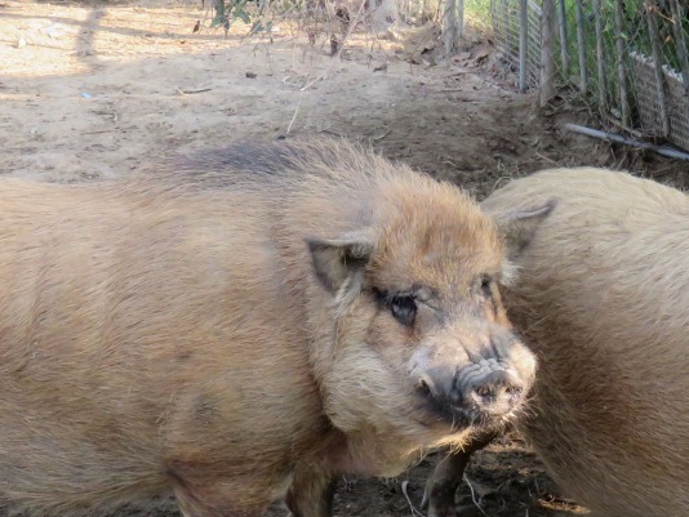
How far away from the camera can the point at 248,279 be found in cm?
442

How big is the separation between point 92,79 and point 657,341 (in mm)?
7889

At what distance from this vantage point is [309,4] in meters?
5.77

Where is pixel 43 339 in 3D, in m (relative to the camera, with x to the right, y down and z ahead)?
(-0.98, 0.27, 4.60)

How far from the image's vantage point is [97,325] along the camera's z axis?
14.9ft

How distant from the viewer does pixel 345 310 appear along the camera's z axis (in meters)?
4.23

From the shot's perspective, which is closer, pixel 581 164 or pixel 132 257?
pixel 132 257

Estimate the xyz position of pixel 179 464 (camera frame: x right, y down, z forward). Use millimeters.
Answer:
(-531, 672, 4527)

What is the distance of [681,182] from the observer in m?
8.18

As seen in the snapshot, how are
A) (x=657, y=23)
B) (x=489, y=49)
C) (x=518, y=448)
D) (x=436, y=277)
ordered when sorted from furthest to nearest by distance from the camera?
1. (x=489, y=49)
2. (x=657, y=23)
3. (x=518, y=448)
4. (x=436, y=277)

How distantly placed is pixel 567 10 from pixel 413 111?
138 cm

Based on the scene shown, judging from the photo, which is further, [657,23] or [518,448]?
[657,23]

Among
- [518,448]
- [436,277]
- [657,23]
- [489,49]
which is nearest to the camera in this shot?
[436,277]

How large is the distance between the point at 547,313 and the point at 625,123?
4650mm

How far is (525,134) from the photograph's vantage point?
985cm

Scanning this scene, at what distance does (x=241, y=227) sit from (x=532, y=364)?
1.09 metres

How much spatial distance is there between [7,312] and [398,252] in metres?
1.36

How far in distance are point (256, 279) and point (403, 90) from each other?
6.95m

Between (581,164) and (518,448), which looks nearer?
(518,448)

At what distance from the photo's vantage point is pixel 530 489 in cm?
567

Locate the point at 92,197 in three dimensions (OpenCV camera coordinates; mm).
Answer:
(-865, -206, 4891)

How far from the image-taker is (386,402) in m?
4.18

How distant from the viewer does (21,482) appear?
480 centimetres
